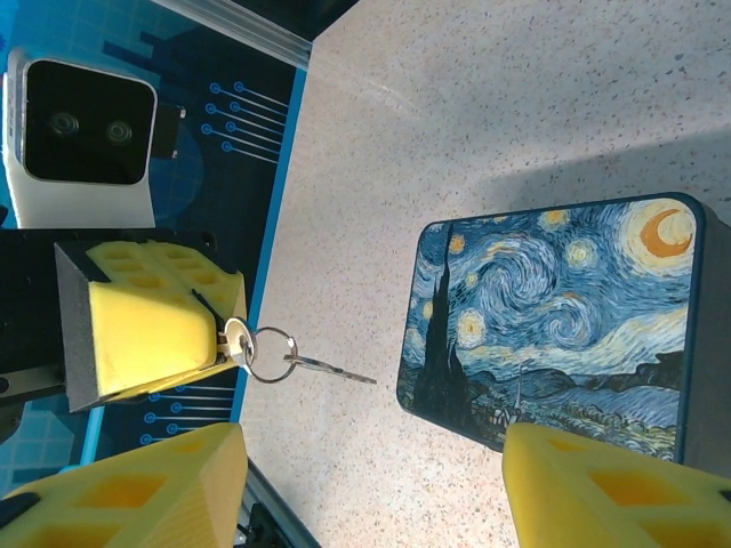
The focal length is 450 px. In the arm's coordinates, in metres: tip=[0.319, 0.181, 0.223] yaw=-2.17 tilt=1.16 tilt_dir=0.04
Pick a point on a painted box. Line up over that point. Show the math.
Painted box: pixel (575, 319)
Spot straight below the gripper: (670, 444)
Gap right in the picture ≈ -0.028 m
Gap up in the picture ≈ 0.056 m
Picture right, in the arm's axes = (cos(yaw), sin(yaw)) = (cos(-2.17), sin(-2.17)) = (-0.564, -0.826)
Picture up, in the arm's axes = (-sin(yaw), cos(yaw)) = (0.826, -0.564)
Move = gap right × picture right + gap up × picture up = -0.028 × (-0.564, -0.826) + 0.056 × (0.826, -0.564) = (0.062, -0.008) m
Goal = tip + move = (0.319, 0.181) + (0.062, -0.008) = (0.381, 0.173) m
Length of the move = √(0.062² + (-0.008)²) = 0.063 m
Lined up to begin with (within 0.02 m)? 0.063 ≥ 0.02, so no
